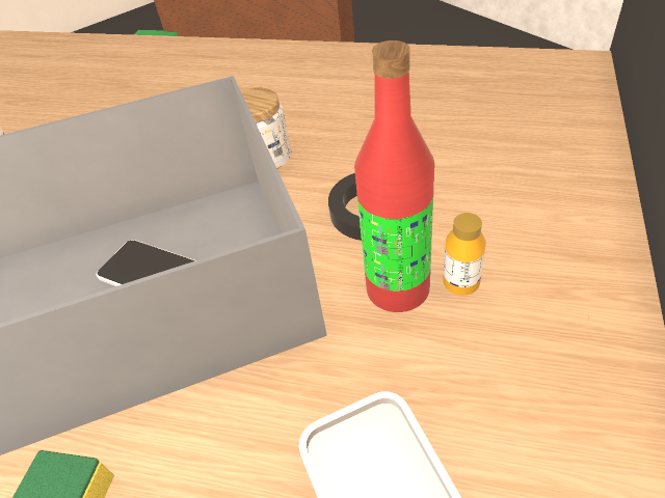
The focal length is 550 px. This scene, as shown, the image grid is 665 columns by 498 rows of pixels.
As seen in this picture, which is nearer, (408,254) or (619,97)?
(408,254)

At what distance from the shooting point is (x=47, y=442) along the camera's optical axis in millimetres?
565

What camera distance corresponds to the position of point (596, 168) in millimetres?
756

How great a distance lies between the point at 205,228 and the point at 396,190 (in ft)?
1.15

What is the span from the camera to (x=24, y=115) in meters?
1.01

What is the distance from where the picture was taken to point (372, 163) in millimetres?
489

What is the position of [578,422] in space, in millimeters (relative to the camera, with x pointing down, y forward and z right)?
(167, 514, 236)

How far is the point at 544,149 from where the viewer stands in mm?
796

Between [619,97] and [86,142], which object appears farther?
[619,97]

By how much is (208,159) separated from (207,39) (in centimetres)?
50.7

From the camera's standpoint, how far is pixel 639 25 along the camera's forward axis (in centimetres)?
79.6

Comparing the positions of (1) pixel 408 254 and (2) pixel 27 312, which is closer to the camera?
(1) pixel 408 254

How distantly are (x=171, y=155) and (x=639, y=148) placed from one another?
0.63 meters

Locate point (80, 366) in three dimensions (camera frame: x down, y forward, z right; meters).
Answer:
(0.108, 0.513, -0.231)

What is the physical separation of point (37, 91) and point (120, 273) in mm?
570

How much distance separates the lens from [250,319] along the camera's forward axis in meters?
0.55

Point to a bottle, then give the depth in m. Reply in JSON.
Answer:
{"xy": [395, 190], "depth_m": 0.490}

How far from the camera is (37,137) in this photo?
660 millimetres
